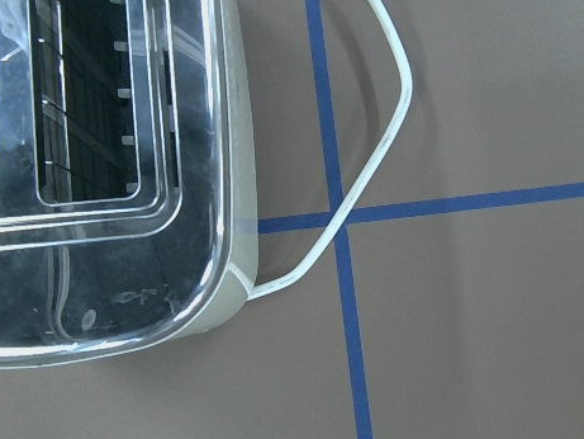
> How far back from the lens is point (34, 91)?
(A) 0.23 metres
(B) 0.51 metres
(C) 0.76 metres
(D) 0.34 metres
A
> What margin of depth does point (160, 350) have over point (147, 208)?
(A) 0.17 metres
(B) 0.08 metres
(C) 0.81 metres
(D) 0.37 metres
A
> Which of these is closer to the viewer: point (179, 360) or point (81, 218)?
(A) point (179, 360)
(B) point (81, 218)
B
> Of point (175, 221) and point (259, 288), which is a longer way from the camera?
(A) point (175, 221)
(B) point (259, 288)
B
